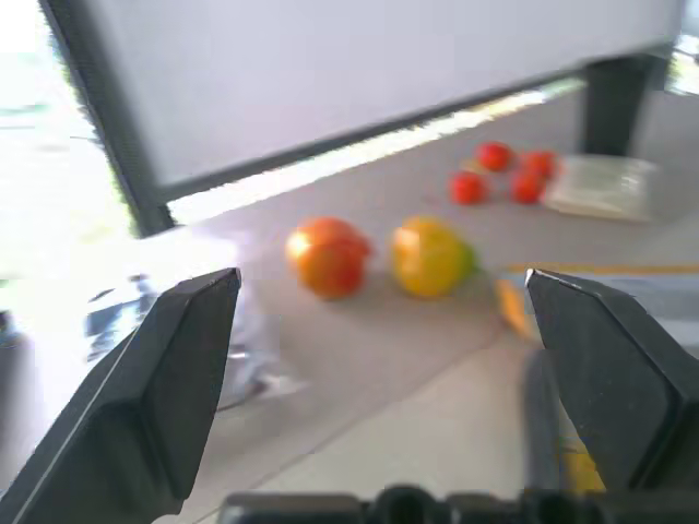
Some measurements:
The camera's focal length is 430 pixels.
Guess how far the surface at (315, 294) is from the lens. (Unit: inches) 14.7 inches
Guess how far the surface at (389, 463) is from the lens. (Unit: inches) 9.5 inches
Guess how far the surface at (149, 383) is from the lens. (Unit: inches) 2.4 inches
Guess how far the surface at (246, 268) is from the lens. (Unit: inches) 17.0 inches
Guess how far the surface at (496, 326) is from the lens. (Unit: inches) 12.3 inches
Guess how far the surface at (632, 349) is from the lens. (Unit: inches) 2.6 inches
